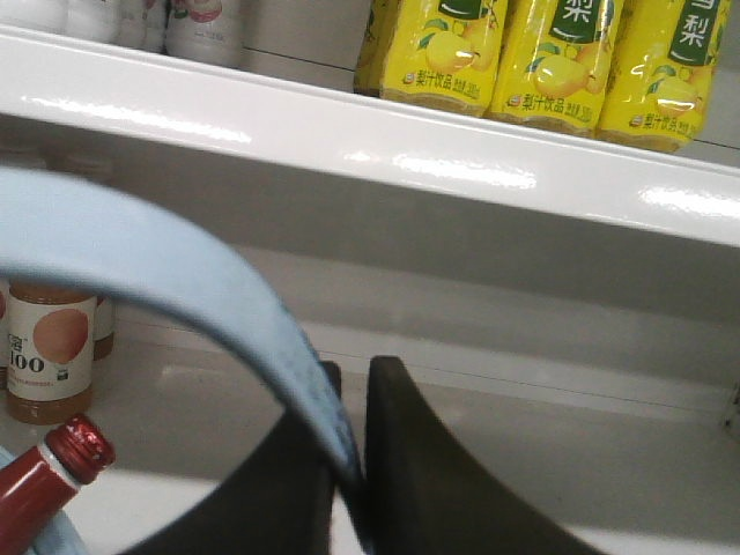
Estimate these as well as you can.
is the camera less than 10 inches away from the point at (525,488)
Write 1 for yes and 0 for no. 0
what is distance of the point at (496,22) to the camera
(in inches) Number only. 12.2
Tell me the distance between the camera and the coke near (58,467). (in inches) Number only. 9.6
